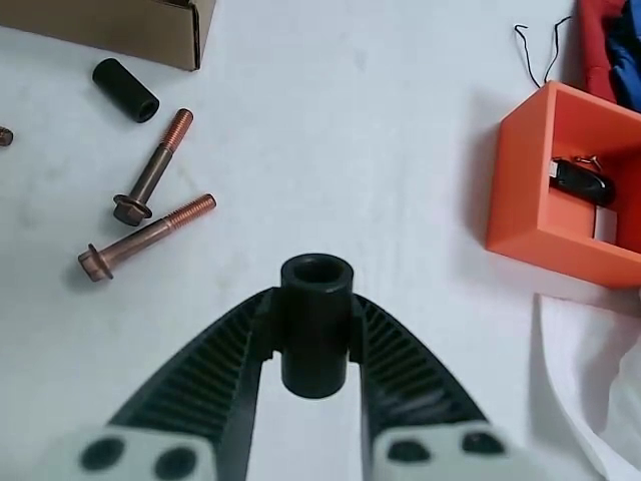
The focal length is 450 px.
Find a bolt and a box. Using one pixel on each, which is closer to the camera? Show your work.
Bolt: pixel (98, 263), depth ≈ 22.2 cm
Box: pixel (542, 225), depth ≈ 24.9 cm
Depths: 22.2 < 24.9
Closer: bolt
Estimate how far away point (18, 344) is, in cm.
21.8
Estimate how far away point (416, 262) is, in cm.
27.8
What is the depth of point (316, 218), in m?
0.271
